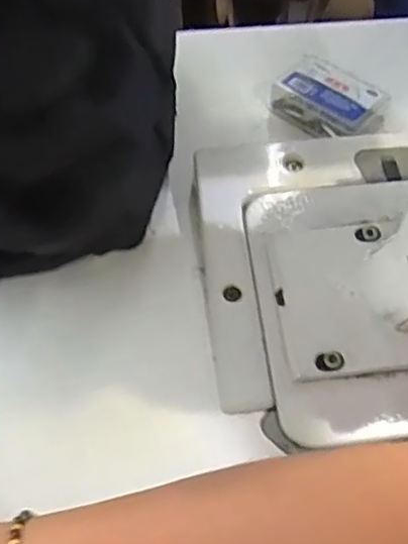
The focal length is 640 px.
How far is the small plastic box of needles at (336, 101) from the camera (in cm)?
54.7
